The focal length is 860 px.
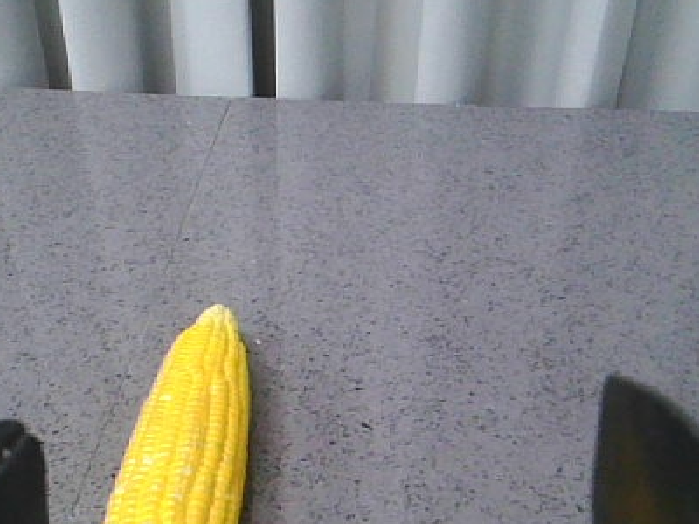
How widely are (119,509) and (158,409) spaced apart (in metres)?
0.051

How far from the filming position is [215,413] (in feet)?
1.171

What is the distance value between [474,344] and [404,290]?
5.7 centimetres

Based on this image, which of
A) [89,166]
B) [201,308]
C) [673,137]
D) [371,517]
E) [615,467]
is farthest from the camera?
[673,137]

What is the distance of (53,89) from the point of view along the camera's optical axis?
71.0cm

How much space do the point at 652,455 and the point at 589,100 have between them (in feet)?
2.104

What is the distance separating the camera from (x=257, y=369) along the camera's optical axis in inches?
17.45

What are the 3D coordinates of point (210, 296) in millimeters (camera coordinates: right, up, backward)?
(-80, -20, -491)

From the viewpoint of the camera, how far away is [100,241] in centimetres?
53.3

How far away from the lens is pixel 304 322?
18.66 inches

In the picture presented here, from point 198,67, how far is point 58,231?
22.7 centimetres

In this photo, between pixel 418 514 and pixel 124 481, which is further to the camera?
pixel 418 514

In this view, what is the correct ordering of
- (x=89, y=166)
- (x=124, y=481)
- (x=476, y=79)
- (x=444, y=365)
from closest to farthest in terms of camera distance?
1. (x=124, y=481)
2. (x=444, y=365)
3. (x=89, y=166)
4. (x=476, y=79)

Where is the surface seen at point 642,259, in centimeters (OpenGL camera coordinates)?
(17.6, 0.2, -53.1)

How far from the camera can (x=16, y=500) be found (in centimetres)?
10.4

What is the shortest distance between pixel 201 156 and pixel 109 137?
0.258 ft

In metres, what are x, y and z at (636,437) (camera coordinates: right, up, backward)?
(0.034, -0.021, -0.105)

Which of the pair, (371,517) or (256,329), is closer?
(371,517)

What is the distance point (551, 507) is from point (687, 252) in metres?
0.228

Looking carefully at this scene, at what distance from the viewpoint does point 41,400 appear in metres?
0.418

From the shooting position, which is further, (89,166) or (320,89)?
(320,89)

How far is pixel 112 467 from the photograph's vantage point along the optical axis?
1.273 feet

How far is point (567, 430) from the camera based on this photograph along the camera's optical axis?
1.359 feet
